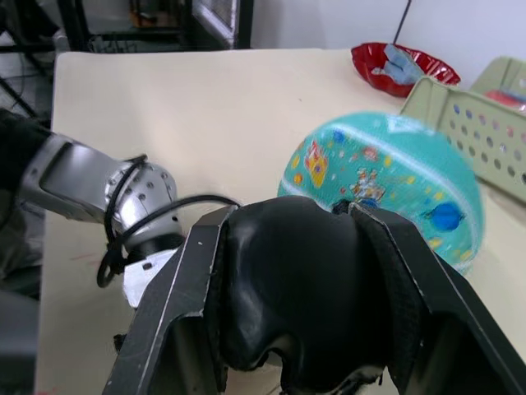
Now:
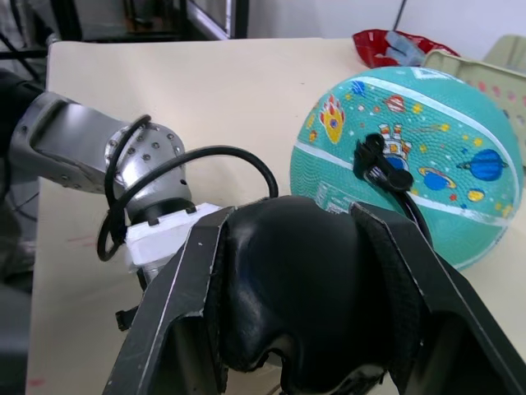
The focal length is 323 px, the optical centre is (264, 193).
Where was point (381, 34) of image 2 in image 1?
[380, 48]
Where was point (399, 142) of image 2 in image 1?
[373, 188]
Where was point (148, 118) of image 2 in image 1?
[144, 157]
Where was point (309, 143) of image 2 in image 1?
[295, 185]
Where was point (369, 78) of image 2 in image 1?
[349, 127]
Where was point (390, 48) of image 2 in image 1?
[388, 62]
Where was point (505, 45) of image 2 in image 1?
[498, 67]
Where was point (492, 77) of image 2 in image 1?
[477, 106]
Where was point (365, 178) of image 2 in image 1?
hidden
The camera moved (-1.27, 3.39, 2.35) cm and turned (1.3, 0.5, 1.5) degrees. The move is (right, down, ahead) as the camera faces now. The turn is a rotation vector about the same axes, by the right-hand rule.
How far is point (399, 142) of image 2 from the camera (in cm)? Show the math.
Match in image 1: (373, 188)
Lens distortion: small
With the camera's turn undone = (373, 188) rotated by (-1.3, -0.5, -1.5) degrees = (370, 193)
Parallax in y = 193 - 142 = 51 px
Pixels from centre = 193 - 193 = 0 px
Depth = (focal length · move down - pixels from centre · move ahead) / parallax = (323 · 3.39 - 0 · 2.35) / 51 = (1094.97 - 0) / 51 = 1094.97 / 51 = 21.5 cm
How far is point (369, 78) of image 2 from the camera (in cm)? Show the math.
Match in image 1: (349, 127)
Lens distortion: small
With the camera's turn undone = (349, 127) rotated by (-1.3, -0.5, -1.5) degrees = (344, 133)
Parallax in y = 133 - 78 = 55 px
Pixels from centre = 133 - 193 = -60 px
Depth = (focal length · move down - pixels from centre · move ahead) / parallax = (323 · 3.39 - (-60) · 2.35) / 55 = (1094.97 - (-141)) / 55 = 1235.97 / 55 = 22.5 cm
